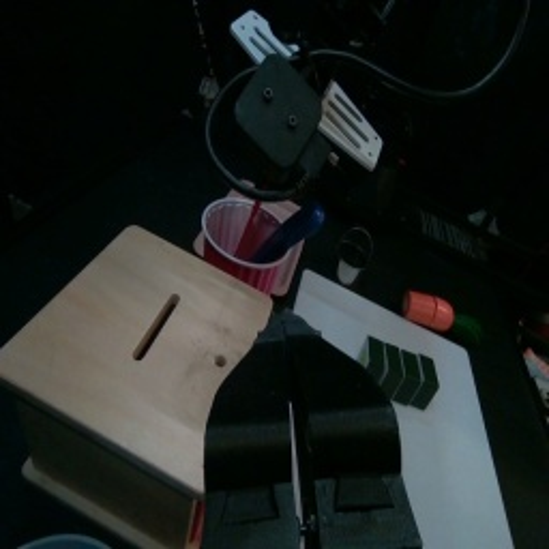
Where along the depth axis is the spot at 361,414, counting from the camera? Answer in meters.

0.076 meters.

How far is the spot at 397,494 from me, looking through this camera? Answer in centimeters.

7.0 centimeters.

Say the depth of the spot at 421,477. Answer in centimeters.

7.2 centimeters.

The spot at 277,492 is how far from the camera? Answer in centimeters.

7.0 centimeters.

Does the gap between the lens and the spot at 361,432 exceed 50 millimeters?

Yep.

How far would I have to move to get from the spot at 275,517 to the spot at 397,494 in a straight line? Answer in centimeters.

2.6 centimeters.

